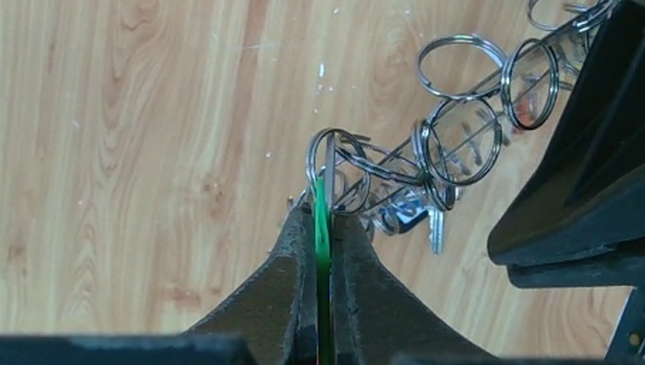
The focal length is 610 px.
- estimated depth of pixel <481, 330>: 38.0 cm
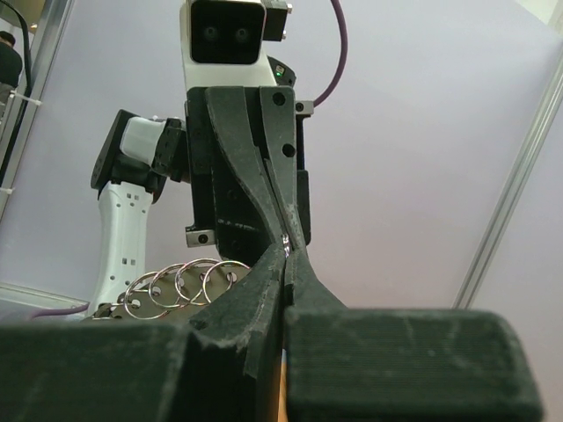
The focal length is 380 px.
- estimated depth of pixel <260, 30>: 22.0 cm
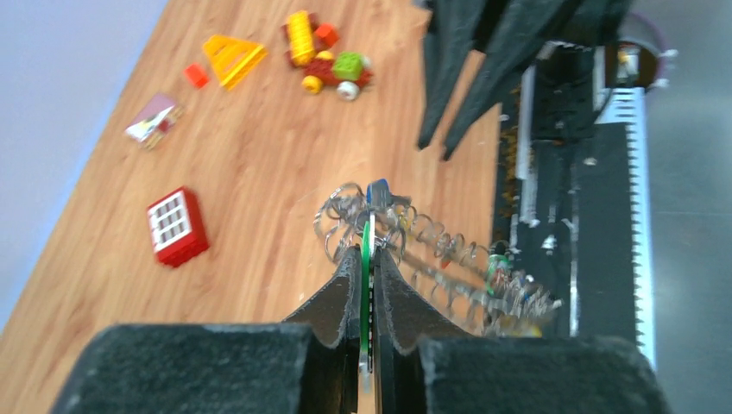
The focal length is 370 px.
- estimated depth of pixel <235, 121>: 59.8 cm
